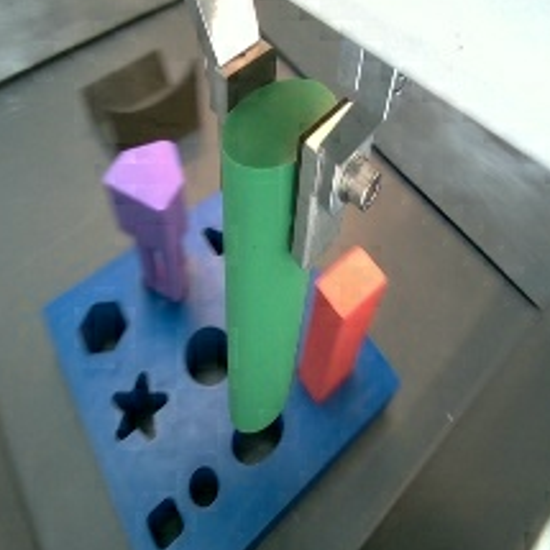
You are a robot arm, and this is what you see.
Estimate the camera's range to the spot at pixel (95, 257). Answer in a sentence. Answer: The camera is separated from the spot at pixel (95, 257) by 440mm.
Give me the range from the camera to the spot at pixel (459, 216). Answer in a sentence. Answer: The distance between the lens and the spot at pixel (459, 216) is 491mm.
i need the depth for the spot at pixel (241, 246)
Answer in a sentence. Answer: Along the camera's viewing axis, the spot at pixel (241, 246) is 144mm out.
